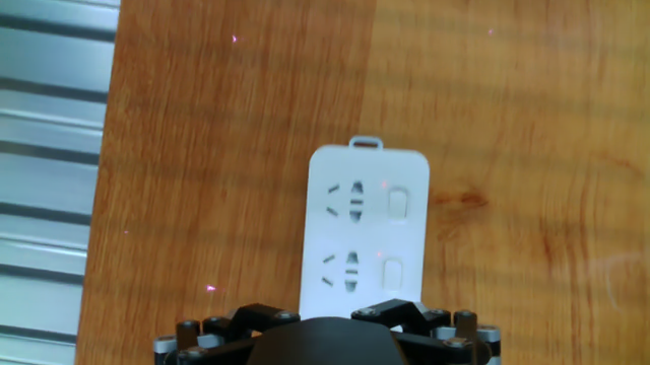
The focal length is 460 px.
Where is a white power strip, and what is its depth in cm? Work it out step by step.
Position in the image: (369, 180)
Endpoints: (305, 225), (425, 233)
Span in the image = sqrt((425 - 305)**2 + (233 - 225)**2) = 120 px
Physical span ~ 7.3 cm
Distance = focal length * physical span / span in the image = 460 * 7.3 / 120 = 28.0 cm
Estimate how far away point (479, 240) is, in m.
0.308
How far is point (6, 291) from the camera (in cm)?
30.1
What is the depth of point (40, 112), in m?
0.299
